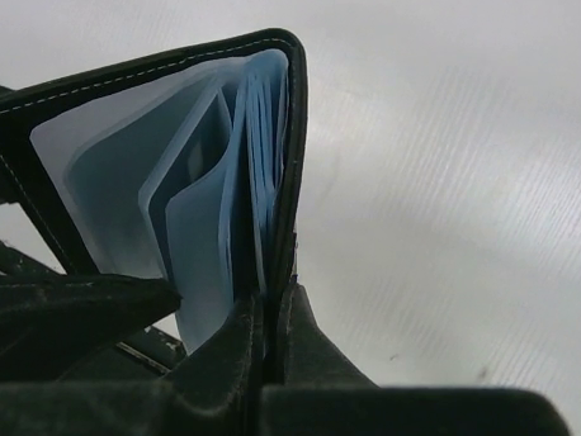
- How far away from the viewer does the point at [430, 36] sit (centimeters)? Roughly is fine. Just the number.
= 35
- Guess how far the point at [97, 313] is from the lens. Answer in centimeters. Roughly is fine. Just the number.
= 13
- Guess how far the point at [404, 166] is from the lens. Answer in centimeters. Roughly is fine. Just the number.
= 36
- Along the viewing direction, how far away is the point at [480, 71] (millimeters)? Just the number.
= 342
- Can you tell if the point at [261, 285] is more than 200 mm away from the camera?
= No.
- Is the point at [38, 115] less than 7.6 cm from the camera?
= No.
